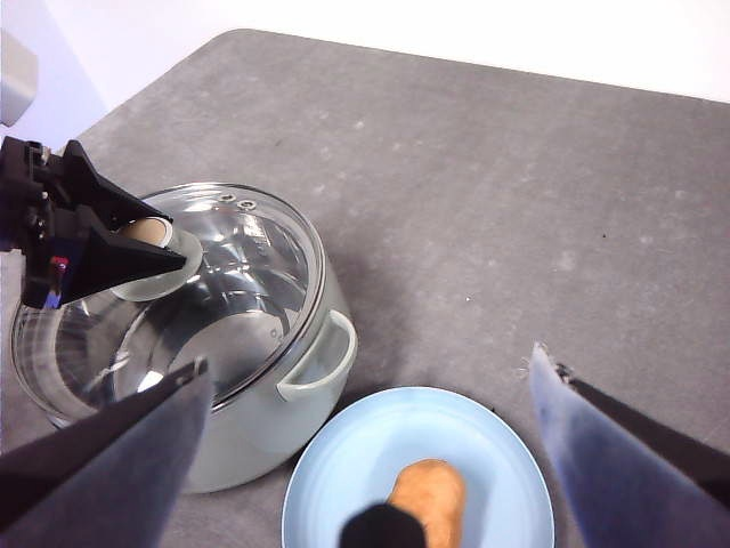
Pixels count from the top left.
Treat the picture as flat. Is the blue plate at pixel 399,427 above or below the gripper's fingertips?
below
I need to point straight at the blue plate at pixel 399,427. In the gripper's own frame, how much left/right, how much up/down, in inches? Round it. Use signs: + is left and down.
[-1, 8]
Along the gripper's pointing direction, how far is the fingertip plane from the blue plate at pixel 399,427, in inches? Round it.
10
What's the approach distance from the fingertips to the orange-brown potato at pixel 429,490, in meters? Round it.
0.17
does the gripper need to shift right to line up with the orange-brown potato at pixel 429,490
yes
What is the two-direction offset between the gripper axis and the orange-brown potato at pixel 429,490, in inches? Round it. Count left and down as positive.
[-2, 8]
